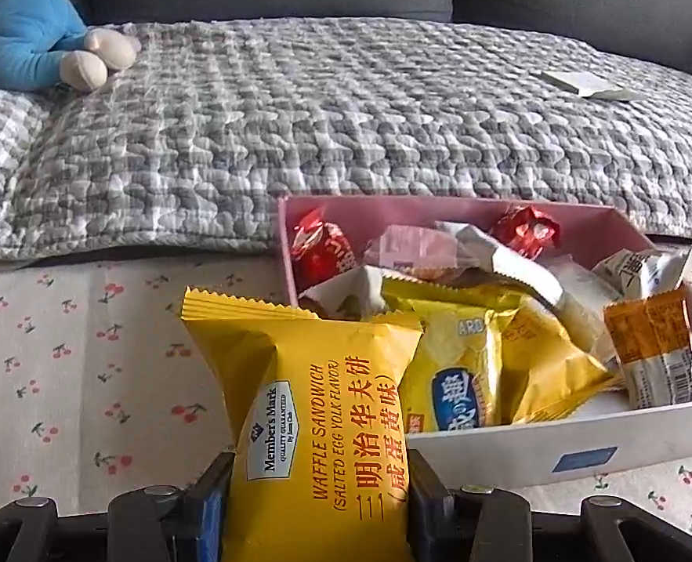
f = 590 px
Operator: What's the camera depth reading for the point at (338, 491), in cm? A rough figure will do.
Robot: About 11 cm.
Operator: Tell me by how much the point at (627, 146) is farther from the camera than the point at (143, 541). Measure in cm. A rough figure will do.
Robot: About 40 cm.
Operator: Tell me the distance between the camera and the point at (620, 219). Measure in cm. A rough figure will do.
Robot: About 40 cm.
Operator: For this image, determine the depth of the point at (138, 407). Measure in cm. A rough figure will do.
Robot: About 28 cm.
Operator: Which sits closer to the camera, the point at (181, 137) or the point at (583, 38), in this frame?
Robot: The point at (181, 137).
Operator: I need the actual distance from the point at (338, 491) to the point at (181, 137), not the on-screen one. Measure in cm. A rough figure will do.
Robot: About 36 cm.
